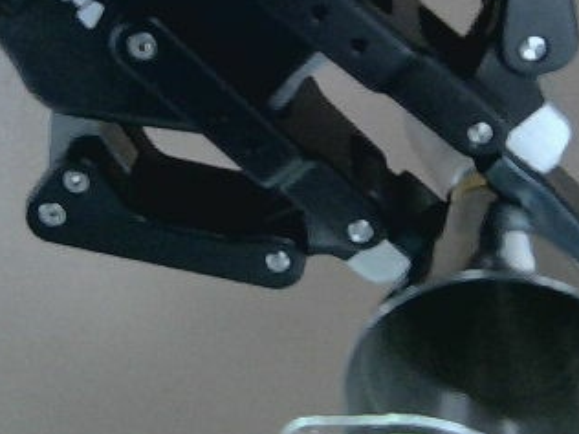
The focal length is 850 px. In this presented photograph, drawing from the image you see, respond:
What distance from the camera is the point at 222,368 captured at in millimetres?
438

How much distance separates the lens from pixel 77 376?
46.6cm

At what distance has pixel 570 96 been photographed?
0.350m

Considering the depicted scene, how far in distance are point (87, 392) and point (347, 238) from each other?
1.085 feet

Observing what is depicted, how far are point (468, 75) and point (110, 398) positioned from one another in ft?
1.175

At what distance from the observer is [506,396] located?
152mm

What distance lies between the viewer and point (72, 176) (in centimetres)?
17.0

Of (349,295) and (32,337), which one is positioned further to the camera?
(32,337)

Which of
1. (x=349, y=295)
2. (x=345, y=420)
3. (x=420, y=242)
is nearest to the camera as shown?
(x=345, y=420)

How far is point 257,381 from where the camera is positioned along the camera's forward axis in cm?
43.5

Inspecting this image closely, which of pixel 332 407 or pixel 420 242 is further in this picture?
pixel 332 407

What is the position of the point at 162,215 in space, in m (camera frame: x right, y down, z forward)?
(-0.026, 0.000, 0.176)

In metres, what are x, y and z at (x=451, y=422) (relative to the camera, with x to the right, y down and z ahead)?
(0.029, 0.036, 0.153)

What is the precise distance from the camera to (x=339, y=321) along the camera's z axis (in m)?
0.411

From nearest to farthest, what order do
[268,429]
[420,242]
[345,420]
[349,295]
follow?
[345,420]
[420,242]
[349,295]
[268,429]

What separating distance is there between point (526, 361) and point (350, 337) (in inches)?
10.36

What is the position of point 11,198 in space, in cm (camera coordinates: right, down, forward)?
(-14.5, -1.0, 44.6)

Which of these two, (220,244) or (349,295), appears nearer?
(220,244)

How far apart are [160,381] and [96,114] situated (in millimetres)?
308

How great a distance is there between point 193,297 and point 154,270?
0.95 inches

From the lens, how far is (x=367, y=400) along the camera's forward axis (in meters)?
0.146

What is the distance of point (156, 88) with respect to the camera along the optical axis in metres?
0.152
